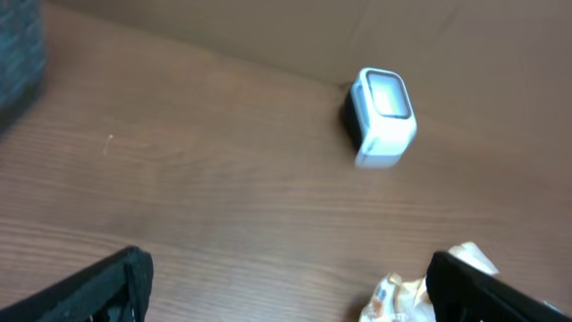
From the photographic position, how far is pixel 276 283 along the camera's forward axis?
11.22 inches

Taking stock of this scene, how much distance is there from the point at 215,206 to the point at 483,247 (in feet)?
1.226

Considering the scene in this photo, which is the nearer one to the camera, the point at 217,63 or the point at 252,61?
the point at 217,63

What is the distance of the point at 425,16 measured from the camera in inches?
19.02

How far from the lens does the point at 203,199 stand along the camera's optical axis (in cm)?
32.2

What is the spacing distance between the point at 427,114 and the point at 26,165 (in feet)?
2.179

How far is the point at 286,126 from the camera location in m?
0.450

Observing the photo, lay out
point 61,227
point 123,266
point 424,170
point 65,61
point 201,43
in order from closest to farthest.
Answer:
point 123,266 → point 61,227 → point 65,61 → point 424,170 → point 201,43

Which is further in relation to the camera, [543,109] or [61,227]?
[543,109]

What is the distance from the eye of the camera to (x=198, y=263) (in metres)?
0.274

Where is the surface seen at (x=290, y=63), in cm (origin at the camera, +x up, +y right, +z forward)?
(18.6, 0.6, 55.4)

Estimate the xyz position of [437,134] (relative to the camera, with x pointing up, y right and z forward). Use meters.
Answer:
(0.054, 0.302, 0.581)

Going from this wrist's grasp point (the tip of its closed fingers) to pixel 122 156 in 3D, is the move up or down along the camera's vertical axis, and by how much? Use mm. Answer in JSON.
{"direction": "up", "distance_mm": 40}

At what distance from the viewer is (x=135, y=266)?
0.088 meters

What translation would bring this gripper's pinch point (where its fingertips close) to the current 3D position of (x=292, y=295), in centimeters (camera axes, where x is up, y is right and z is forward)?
(-9.6, 0.7, 18.6)

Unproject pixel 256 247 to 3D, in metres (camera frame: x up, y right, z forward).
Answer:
(-0.090, -0.031, 0.304)

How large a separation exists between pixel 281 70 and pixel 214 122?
8.47 inches

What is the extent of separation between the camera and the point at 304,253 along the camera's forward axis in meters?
0.315

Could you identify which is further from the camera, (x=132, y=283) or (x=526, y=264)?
(x=526, y=264)

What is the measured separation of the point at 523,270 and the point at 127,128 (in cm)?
55.9

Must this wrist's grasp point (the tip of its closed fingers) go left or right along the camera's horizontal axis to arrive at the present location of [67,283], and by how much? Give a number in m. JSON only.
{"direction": "left", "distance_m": 0.051}

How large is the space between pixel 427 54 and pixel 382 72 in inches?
5.19

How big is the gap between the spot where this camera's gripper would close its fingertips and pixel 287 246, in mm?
227

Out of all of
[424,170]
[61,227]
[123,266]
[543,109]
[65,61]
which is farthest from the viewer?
[543,109]

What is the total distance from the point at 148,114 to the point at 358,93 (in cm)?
30.6

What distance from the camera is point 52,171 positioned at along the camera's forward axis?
29.0cm

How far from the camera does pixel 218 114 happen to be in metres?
0.423
